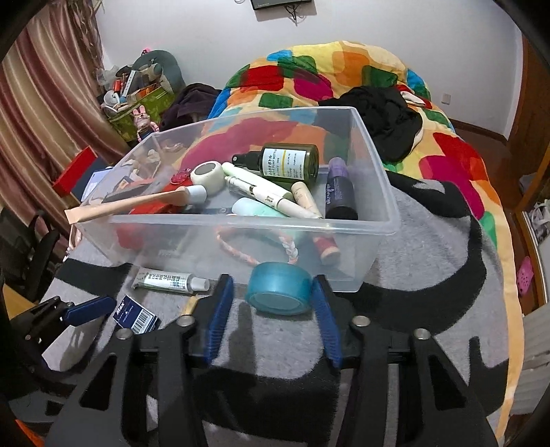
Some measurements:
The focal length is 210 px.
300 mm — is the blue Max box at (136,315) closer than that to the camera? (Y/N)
Y.
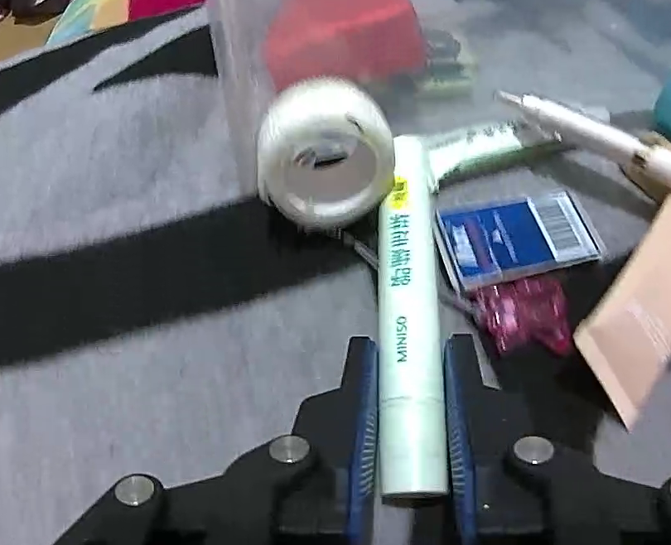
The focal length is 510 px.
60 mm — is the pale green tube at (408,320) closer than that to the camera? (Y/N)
N.
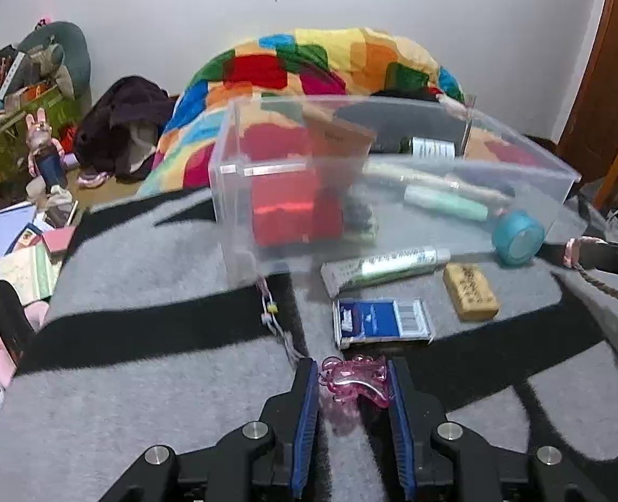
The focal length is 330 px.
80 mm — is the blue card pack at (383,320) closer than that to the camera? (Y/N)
N.
